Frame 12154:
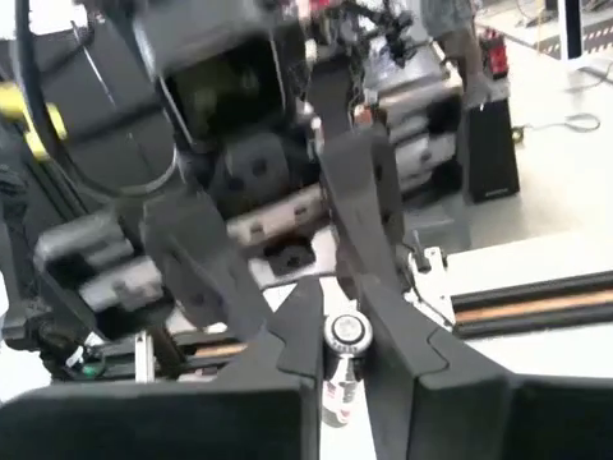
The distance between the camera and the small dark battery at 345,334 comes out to 8.3 centimetres.
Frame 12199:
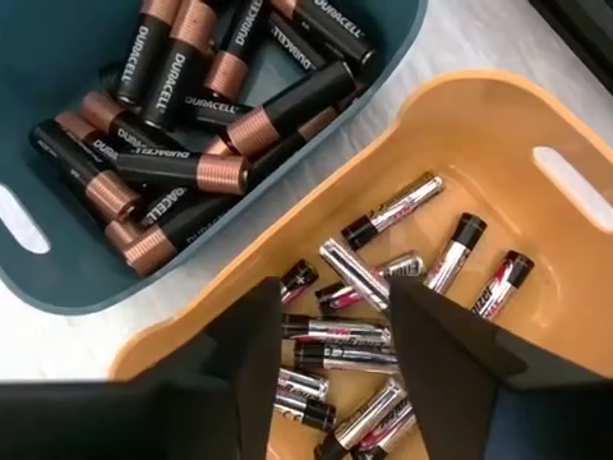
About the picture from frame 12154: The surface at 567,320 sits 50.0 centimetres from the camera.
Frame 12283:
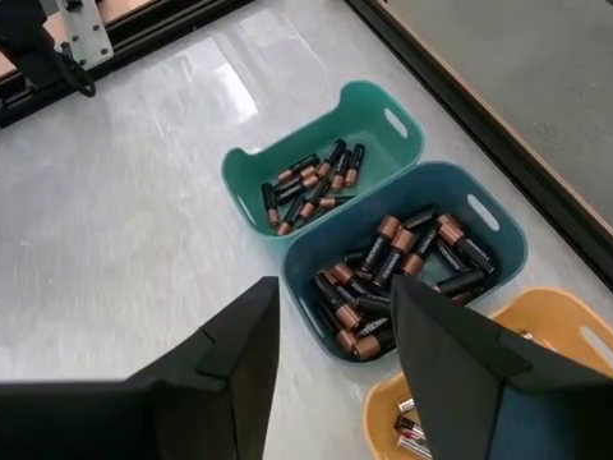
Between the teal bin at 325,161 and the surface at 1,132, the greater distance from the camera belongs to the surface at 1,132.
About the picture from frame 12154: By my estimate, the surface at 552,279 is 56.0 centimetres from the camera.
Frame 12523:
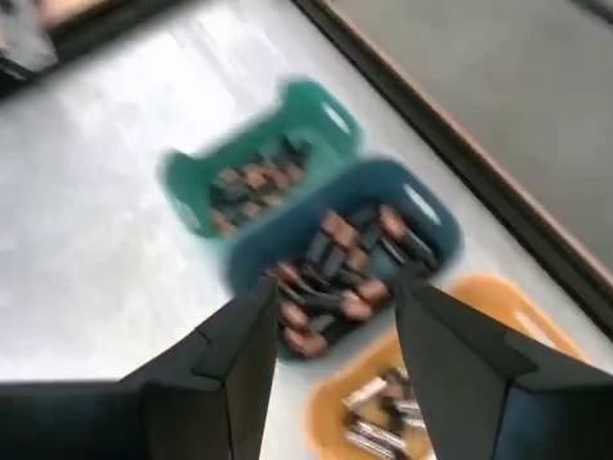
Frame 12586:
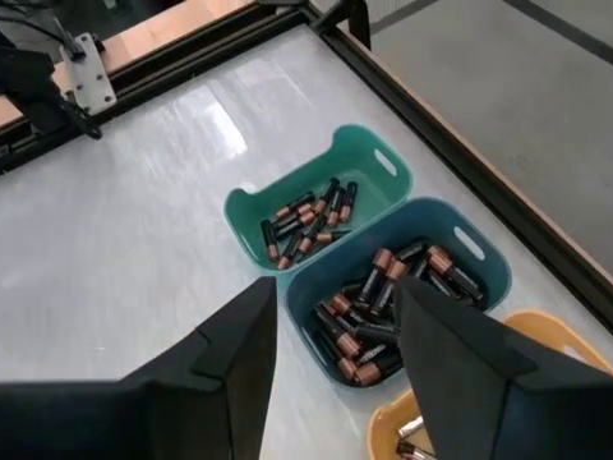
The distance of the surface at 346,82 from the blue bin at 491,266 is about 29.5 centimetres.
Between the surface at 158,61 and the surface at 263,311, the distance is 58.4 centimetres.
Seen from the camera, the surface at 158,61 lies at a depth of 57.2 centimetres.
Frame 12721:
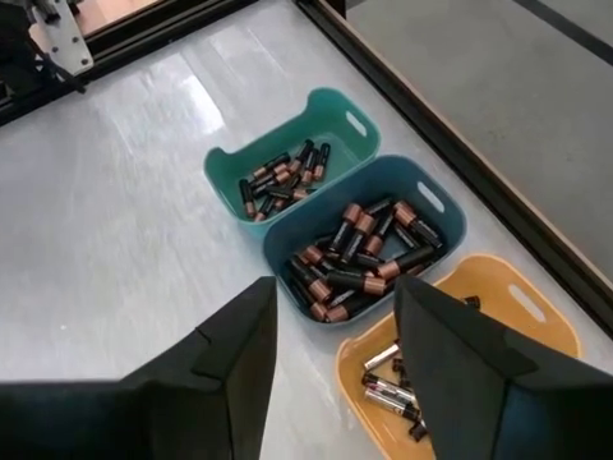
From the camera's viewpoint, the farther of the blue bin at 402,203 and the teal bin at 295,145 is the teal bin.
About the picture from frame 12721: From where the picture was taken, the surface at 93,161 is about 48.4 centimetres away.
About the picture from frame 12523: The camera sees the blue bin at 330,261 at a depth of 31.4 centimetres.
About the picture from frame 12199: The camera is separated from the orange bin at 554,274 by 14.6 centimetres.
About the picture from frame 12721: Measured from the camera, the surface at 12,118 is 53.3 centimetres away.
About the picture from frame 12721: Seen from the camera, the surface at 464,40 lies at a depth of 163.7 centimetres.
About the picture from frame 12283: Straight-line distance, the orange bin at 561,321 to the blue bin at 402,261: 11.0 centimetres.
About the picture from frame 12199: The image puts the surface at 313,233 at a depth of 16.1 centimetres.
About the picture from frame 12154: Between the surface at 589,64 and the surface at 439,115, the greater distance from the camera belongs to the surface at 589,64.
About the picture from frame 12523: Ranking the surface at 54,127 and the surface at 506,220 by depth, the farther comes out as the surface at 54,127.
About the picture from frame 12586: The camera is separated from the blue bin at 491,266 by 31.5 centimetres.
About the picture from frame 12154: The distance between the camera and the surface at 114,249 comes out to 16.8 centimetres.
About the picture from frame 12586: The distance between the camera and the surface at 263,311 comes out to 8.4 centimetres.
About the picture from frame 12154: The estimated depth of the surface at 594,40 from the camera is 368.0 centimetres.
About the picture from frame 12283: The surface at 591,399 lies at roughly 4.4 centimetres from the camera.
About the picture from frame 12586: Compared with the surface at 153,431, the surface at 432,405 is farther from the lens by 4.9 centimetres.
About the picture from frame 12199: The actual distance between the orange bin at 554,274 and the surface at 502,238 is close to 2.1 centimetres.
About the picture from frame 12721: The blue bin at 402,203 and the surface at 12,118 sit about 51.5 centimetres from each other.
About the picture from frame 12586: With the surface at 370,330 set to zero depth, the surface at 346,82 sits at 18.2 centimetres.
